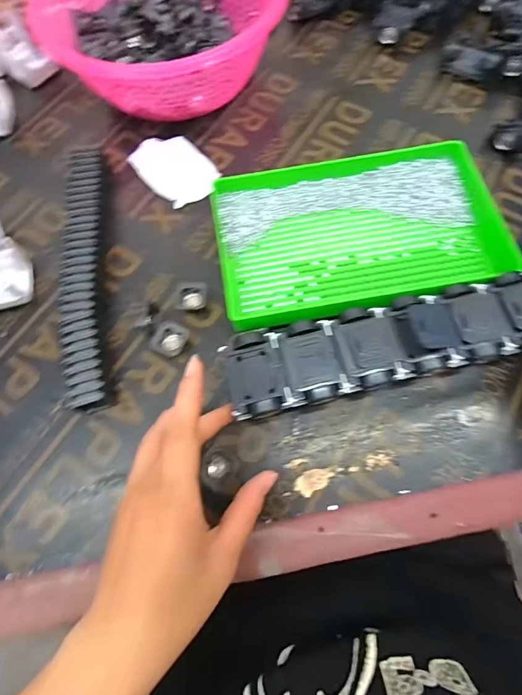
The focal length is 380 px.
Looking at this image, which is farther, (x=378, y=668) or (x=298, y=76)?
(x=298, y=76)

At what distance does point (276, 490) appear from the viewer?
299 millimetres

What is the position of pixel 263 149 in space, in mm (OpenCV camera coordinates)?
(3, -222, 405)

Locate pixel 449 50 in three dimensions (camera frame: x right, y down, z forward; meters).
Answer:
(0.222, -0.350, 0.419)

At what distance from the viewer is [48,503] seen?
0.989ft

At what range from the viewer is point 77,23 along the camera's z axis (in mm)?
395

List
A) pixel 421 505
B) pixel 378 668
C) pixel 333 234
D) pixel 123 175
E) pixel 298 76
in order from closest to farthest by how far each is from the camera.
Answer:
pixel 378 668, pixel 421 505, pixel 333 234, pixel 123 175, pixel 298 76

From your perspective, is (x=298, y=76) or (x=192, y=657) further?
(x=298, y=76)

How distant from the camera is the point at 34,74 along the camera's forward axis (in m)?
0.437

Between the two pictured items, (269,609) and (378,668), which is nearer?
(378,668)

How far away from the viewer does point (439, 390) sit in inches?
12.58

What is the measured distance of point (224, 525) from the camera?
0.237 meters

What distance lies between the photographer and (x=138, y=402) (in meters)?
0.323

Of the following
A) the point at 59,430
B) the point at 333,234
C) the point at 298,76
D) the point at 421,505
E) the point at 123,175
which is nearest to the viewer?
the point at 421,505

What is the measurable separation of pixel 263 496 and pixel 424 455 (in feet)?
0.444

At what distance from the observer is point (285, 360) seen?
0.286 m

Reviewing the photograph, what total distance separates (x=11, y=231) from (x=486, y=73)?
21.97 inches

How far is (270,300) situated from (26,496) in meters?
0.251

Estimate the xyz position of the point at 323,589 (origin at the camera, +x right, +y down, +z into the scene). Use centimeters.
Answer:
(6.4, 24.5, 40.8)

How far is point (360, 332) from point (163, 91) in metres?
0.301

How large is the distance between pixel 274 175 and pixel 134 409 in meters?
0.256

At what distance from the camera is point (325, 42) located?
0.460 meters

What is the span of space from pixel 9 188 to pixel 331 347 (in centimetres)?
38.4
